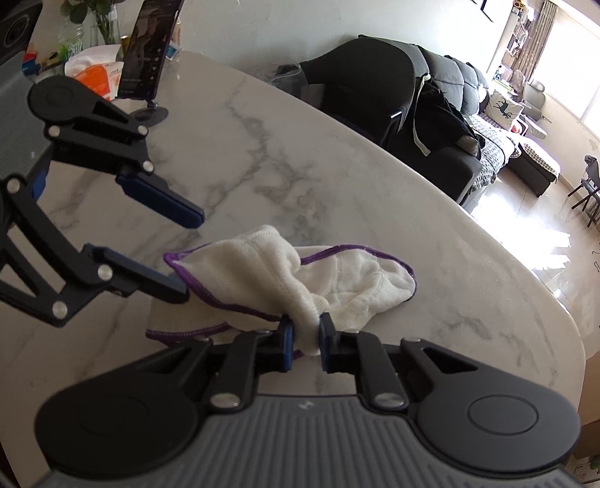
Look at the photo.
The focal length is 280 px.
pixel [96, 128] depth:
4.4 in.
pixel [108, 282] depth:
3.9 in.
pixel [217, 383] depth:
2.4 in.
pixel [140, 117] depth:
13.7 in.
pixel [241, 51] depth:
31.5 in.
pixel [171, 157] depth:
12.1 in.
